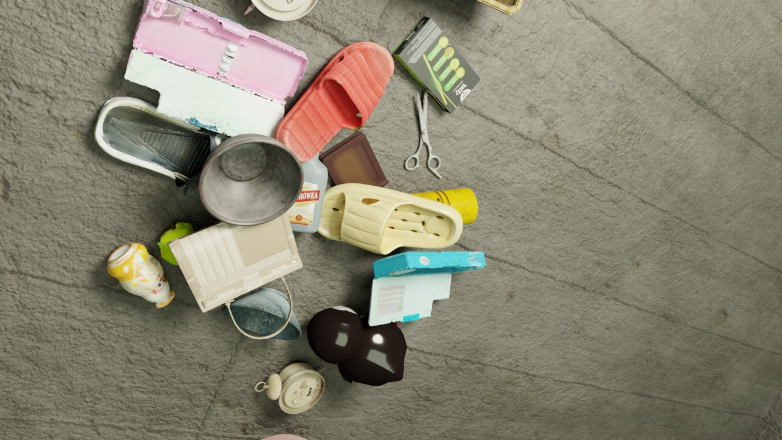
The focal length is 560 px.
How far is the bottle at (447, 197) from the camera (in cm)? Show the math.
Opposite edges: (413, 193), (469, 224)
Actual size across the line of sight: about 11.7 cm
Size in pixels = sqrt((469 - 413)^2 + (224 - 193)^2) = 64 px
Distance from the camera = focal length * actual size / size in pixels = 560 * 11.7 / 64 = 102.4 cm
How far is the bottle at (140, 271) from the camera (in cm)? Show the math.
Opposite edges: (115, 248), (169, 303)
Actual size across the line of sight: about 11.7 cm
Size in pixels = sqrt((169 - 115)^2 + (303 - 248)^2) = 77 px
Distance from the camera = focal length * actual size / size in pixels = 560 * 11.7 / 77 = 85.1 cm
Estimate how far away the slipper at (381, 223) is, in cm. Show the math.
Opposite edges: (322, 206), (458, 239)
Actual size across the line of sight: about 23.7 cm
Size in pixels = sqrt((458 - 322)^2 + (239 - 206)^2) = 140 px
Distance from the camera = focal length * actual size / size in pixels = 560 * 23.7 / 140 = 94.8 cm
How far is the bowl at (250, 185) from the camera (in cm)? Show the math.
Opposite edges: (199, 180), (303, 180)
Actual size across the line of sight: about 14.9 cm
Size in pixels = 303 - 199 = 104 px
Distance from the camera = focal length * actual size / size in pixels = 560 * 14.9 / 104 = 80.2 cm
